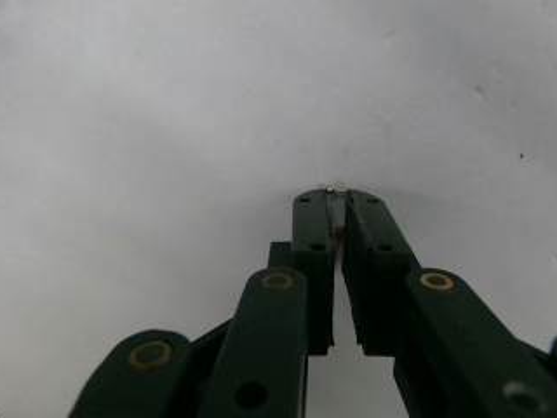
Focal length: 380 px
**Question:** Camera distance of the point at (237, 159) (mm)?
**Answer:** 108mm

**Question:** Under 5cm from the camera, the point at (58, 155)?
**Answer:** Nope

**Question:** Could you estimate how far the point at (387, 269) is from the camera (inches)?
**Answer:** 2.8in

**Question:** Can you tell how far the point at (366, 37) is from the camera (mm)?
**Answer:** 95mm

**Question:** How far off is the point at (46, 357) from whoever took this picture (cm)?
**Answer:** 13.5cm

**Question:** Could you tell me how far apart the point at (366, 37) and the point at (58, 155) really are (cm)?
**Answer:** 9.3cm

